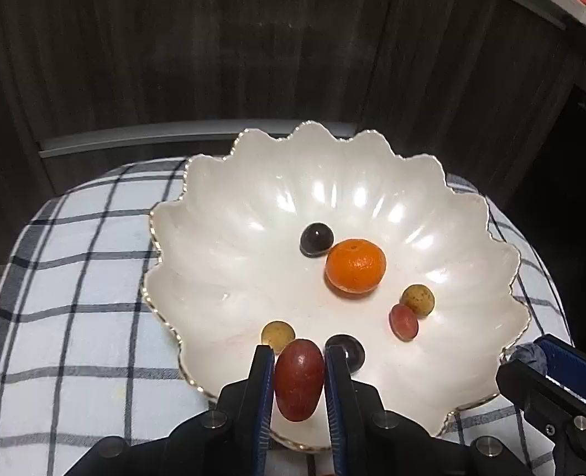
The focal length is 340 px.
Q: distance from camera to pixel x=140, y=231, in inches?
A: 11.7 in
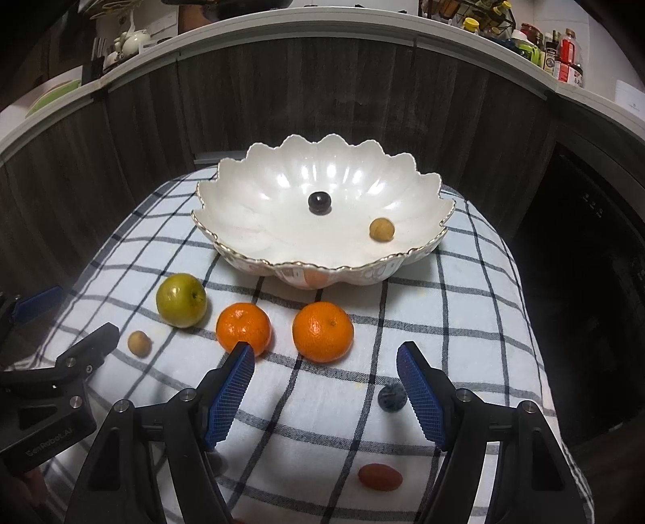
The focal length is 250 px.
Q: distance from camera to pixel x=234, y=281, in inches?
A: 9.4 in
